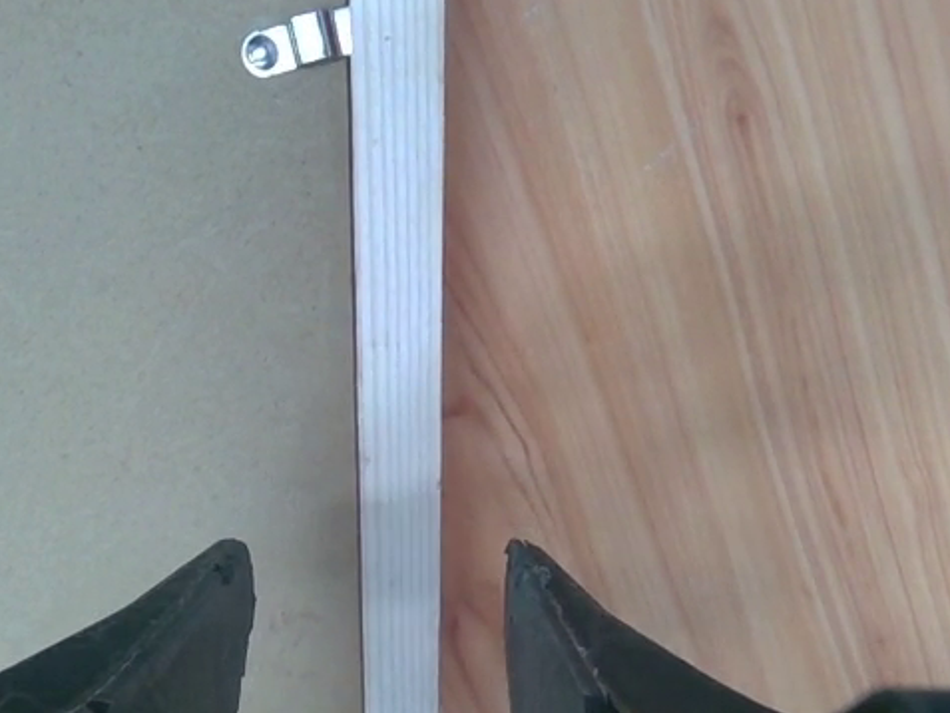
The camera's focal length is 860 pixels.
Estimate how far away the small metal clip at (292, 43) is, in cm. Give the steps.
Physical size ≈ 2.1 cm
Endpoints: (241, 57), (351, 28)
Size in the image = sqrt((351 - 241)^2 + (57 - 28)^2) = 114 px
Depth = focal length * physical size / size in the image = 860 * 2.1 / 114 = 15.8 cm
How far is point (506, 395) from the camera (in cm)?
17.3
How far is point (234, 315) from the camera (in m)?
0.170
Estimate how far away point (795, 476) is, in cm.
17.6
